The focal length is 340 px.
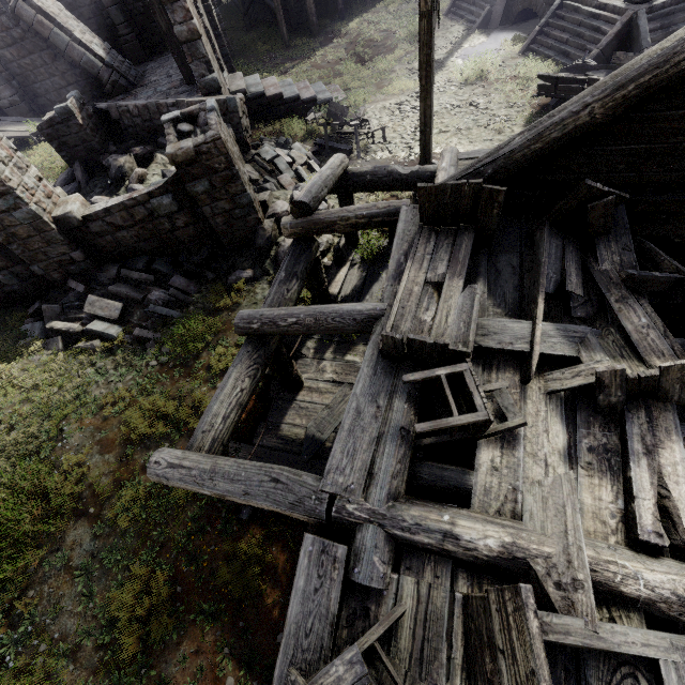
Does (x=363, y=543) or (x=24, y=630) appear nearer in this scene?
(x=363, y=543)

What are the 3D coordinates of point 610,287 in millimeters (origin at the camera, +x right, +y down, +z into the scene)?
(2913, -599, 3721)

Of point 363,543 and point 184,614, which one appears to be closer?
point 363,543

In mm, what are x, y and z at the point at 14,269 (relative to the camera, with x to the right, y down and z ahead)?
(-8830, -1973, 9219)

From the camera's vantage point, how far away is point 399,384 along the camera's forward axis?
140 inches

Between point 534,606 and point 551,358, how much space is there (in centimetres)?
233

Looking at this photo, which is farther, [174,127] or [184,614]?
[174,127]

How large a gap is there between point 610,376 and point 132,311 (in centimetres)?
1005

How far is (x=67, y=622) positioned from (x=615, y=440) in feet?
27.2

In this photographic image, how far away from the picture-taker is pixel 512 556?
8.48 ft

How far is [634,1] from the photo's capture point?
12180mm

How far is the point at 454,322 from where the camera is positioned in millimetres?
3750

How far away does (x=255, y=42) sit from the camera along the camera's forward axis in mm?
22859

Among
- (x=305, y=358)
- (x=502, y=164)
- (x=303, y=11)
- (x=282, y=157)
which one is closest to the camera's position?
(x=502, y=164)

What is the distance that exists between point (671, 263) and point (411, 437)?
3602 mm

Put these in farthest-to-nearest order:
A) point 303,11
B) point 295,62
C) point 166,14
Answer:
point 303,11 → point 295,62 → point 166,14

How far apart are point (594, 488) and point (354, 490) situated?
2028 mm

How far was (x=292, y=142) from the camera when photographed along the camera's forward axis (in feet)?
48.2

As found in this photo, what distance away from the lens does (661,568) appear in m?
2.40

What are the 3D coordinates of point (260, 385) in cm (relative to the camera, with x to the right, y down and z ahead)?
(-184, 97, 769)

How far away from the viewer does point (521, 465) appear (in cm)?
309

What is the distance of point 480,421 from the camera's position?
284 centimetres

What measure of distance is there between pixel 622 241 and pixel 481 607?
4239 mm
